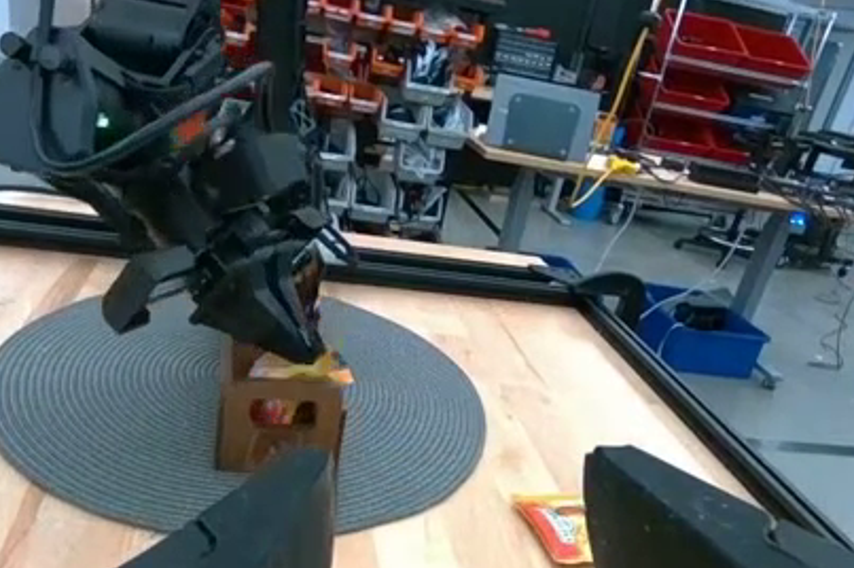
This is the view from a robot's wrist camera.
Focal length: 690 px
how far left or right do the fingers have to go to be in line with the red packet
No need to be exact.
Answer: right by 9 centimetres
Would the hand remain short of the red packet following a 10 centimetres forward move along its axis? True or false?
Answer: true
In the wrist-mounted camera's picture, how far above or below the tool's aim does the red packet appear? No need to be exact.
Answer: down by 21 centimetres
